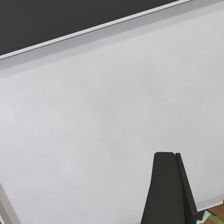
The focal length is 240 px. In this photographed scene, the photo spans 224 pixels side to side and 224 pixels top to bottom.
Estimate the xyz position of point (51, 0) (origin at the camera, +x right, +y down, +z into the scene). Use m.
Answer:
(-0.044, -0.082, 0.183)

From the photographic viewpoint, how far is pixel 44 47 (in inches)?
7.38

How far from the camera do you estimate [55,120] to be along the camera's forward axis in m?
0.20

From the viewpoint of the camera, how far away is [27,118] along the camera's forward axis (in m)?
0.20

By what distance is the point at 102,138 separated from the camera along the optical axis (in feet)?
0.68

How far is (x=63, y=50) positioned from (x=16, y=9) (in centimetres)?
4.3

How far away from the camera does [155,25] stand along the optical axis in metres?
0.18

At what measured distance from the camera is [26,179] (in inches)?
8.41

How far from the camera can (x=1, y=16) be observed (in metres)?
0.18

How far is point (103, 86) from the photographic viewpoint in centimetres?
19.6

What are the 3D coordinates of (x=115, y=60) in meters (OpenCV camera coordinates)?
(0.003, -0.040, 0.191)

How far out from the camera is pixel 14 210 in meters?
0.22

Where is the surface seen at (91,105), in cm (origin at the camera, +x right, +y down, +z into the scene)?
(-1.7, -0.5, 19.9)

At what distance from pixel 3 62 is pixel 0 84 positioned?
1.7 centimetres
